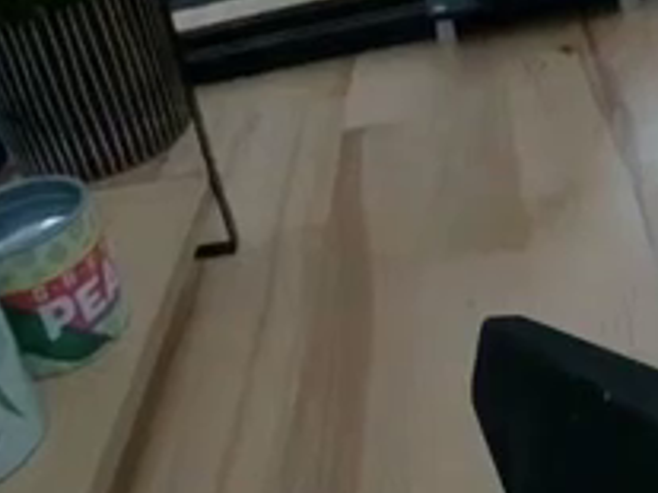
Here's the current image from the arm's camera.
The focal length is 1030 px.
how far away is the point at (x=465, y=322) from the camera in this shot
(in centimetres)
45.2
Say the depth of the point at (x=618, y=259). (in centimetres)
46.9
What's the spatial distance between the point at (x=465, y=322) and the point at (x=427, y=97) in centimetres?
22.9
Farther one, the point at (x=7, y=205) or the point at (x=427, y=97)?
point at (x=427, y=97)
